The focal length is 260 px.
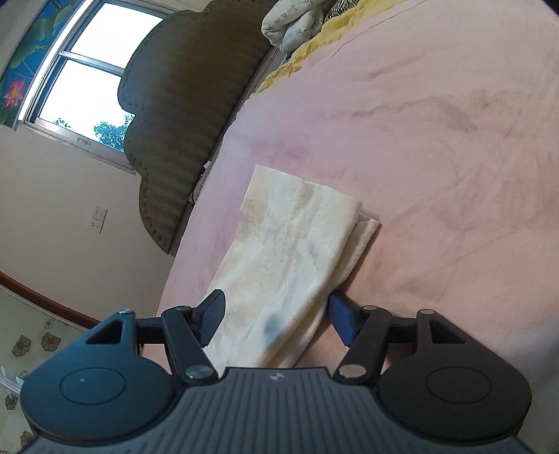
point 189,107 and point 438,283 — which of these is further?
point 189,107

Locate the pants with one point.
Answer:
(290, 251)

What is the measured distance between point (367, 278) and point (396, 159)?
0.074m

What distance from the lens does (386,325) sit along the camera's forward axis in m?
0.076

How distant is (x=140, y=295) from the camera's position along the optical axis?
1.637 metres

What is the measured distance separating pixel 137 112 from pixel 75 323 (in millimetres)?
1544

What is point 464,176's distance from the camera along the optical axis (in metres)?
0.098

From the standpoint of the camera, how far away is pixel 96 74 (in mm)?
1176

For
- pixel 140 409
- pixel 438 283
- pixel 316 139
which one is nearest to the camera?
pixel 140 409

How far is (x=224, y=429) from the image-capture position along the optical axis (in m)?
0.043

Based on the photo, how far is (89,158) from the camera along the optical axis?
4.241 feet

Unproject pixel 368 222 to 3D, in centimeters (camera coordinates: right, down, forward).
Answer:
(4.8, -0.8, 13.7)

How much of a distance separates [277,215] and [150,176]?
150.9 cm

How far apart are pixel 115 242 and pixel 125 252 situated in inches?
3.81

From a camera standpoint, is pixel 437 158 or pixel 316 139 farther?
pixel 316 139

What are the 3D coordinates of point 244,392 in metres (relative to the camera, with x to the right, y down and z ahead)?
(-0.008, 0.036, 0.053)

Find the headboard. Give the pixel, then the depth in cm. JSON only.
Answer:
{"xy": [182, 115], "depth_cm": 138.3}

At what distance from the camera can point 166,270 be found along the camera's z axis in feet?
5.416

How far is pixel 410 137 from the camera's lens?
0.447ft
